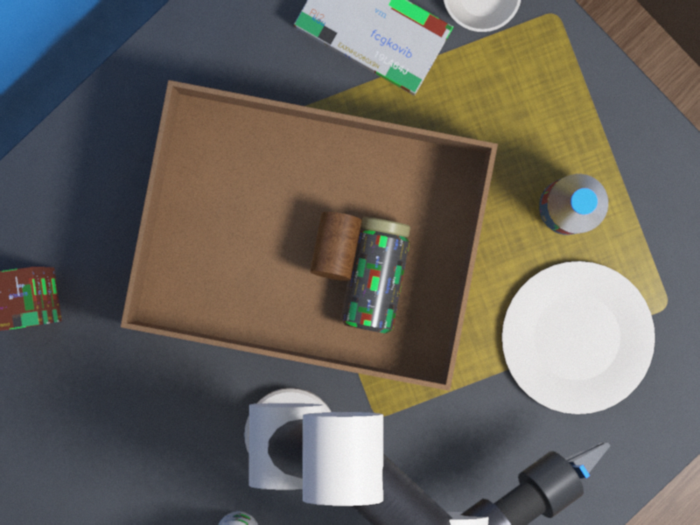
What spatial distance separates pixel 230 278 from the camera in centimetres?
267.1

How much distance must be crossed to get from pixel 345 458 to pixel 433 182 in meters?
0.51

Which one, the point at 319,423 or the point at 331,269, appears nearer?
the point at 319,423

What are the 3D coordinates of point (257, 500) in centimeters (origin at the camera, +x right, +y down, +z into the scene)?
(-11.5, 29.7, 267.4)

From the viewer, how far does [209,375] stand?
267.5cm

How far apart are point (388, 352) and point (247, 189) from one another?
26.9 centimetres

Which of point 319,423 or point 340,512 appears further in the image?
point 340,512

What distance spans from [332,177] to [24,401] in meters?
0.48

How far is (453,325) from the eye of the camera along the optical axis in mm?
2645

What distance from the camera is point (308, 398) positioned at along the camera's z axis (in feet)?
8.66

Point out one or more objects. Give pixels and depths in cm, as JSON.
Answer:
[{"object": "cylinder", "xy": [335, 246], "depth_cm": 259.3}, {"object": "bottle", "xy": [573, 205], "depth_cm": 246.3}]

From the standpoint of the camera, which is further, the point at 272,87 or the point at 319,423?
the point at 272,87

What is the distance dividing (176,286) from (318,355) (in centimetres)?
19.8

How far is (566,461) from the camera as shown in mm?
2461

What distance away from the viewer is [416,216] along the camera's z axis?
2.67m

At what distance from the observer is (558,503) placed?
2.45 metres

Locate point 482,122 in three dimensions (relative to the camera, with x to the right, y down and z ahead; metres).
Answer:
(0.166, -0.174, 2.675)

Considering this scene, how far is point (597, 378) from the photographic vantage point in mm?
2668
